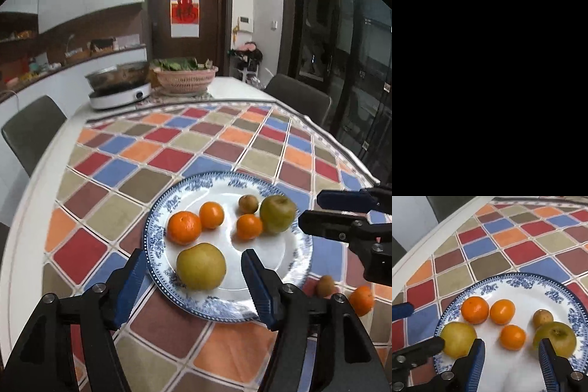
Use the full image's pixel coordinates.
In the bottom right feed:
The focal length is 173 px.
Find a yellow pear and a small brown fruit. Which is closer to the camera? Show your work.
Yellow pear: at (458, 339), depth ~ 18.8 cm
Small brown fruit: at (543, 317), depth ~ 21.1 cm
Comparison: 18.8 < 21.1
Answer: yellow pear
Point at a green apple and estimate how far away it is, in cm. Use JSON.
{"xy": [558, 337], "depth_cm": 16.9}
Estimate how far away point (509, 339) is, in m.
0.193
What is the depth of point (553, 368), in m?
0.086
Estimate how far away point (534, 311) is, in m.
0.243
